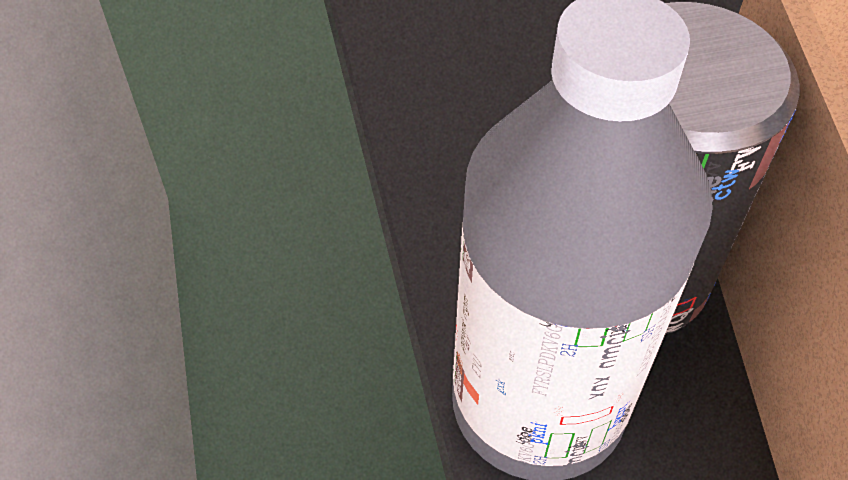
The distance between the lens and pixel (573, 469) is 0.350 meters.
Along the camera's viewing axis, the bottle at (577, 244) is 0.244 meters out.
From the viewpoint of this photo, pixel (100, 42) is 0.908 meters away.
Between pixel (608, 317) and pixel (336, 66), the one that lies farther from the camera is pixel (336, 66).
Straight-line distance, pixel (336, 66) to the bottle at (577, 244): 1.135 meters.
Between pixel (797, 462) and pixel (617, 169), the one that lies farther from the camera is pixel (797, 462).
